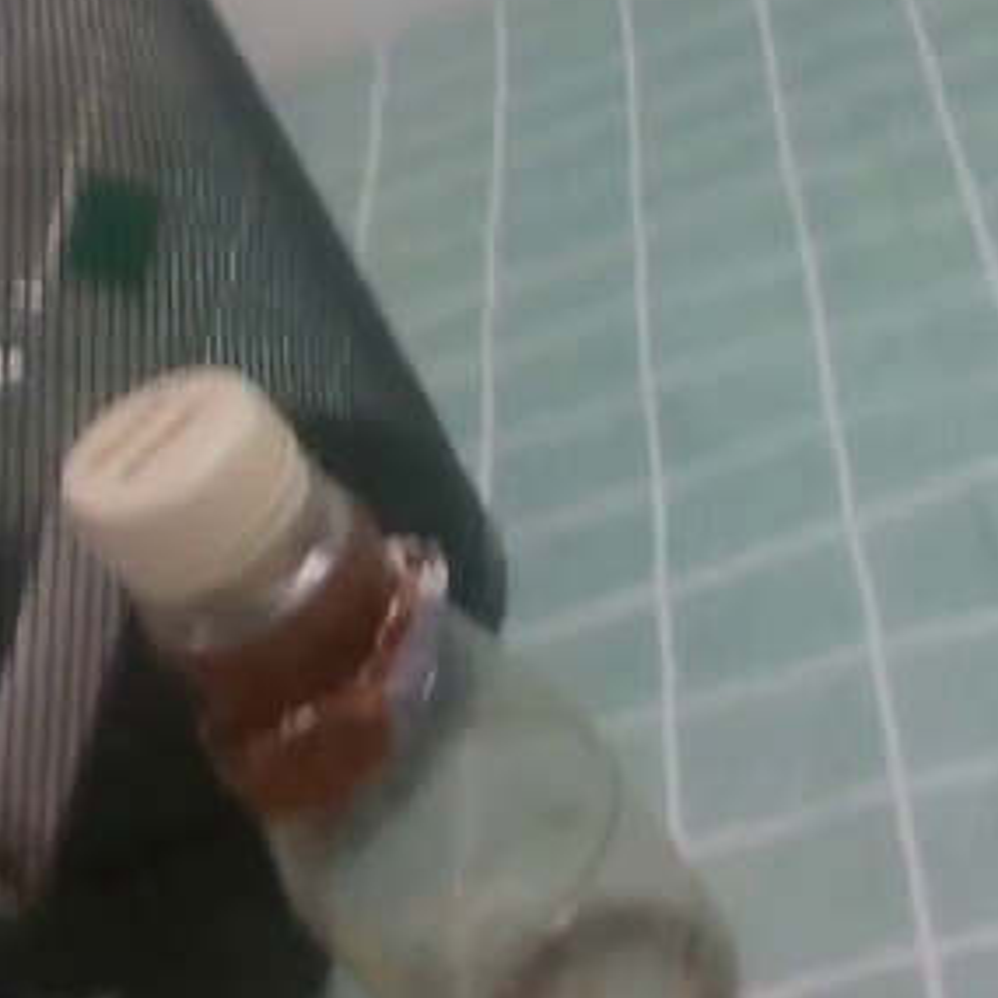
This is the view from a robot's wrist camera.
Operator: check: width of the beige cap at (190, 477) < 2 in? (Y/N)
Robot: Y
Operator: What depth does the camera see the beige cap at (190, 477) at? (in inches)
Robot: 12.5 in
